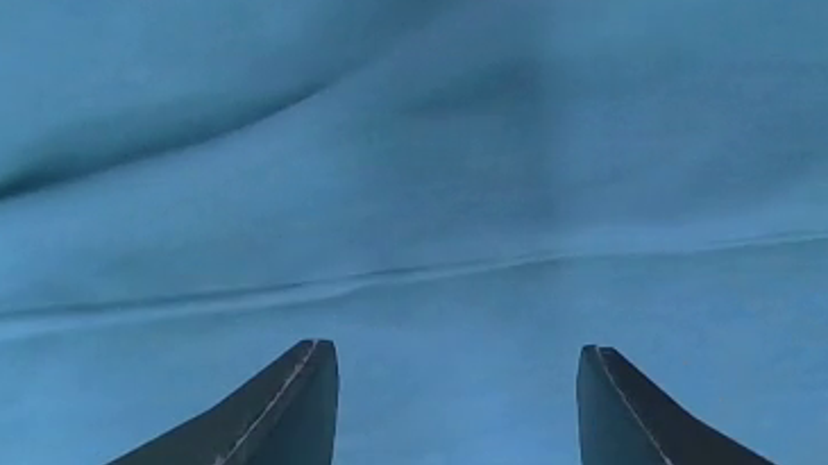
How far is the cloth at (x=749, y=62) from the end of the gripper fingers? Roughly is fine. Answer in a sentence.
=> Right now, the cloth is 10 centimetres from the gripper tips.
